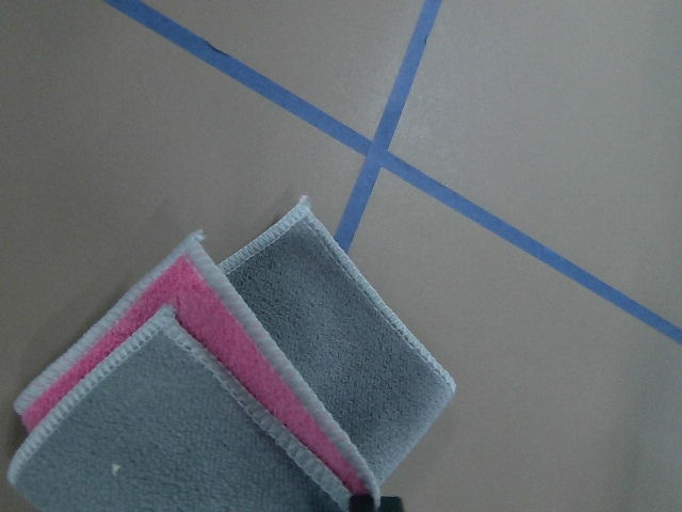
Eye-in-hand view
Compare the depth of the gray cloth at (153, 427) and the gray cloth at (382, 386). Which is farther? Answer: That would be the gray cloth at (382, 386).
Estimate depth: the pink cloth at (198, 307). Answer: That's 7.9in.
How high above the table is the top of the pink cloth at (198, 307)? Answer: Its top is 1.8in up.
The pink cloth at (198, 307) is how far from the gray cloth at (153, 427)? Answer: About 1.9in apart.
